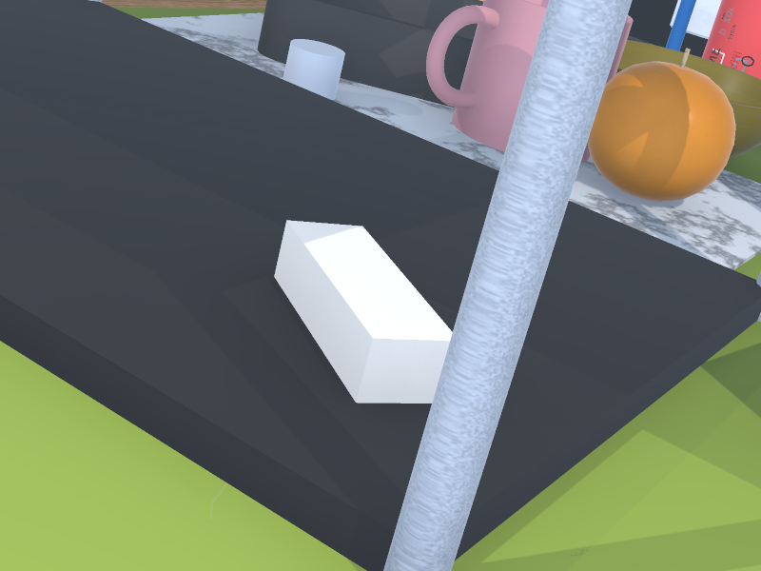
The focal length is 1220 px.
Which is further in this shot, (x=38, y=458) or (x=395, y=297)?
(x=395, y=297)

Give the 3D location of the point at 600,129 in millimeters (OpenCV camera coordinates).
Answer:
(117, -83, 651)

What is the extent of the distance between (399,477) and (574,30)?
138 millimetres

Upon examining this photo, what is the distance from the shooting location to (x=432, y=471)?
0.937 ft

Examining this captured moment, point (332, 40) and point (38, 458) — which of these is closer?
point (38, 458)

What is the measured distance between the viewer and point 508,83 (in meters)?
0.682

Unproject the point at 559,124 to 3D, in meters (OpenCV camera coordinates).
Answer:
(0.037, -0.033, 0.250)

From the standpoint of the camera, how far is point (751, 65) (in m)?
0.844

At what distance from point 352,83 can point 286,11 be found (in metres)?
0.059

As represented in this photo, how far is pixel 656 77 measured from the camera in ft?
2.098

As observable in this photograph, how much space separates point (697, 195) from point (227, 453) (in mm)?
448

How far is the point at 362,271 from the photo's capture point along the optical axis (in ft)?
1.301

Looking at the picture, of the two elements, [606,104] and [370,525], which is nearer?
[370,525]

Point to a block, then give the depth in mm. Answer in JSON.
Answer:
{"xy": [362, 312], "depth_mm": 368}

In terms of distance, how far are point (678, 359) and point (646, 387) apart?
0.099 ft

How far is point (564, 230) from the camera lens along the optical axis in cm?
55.3

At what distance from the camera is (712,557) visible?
359 millimetres

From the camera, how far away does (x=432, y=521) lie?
0.289m
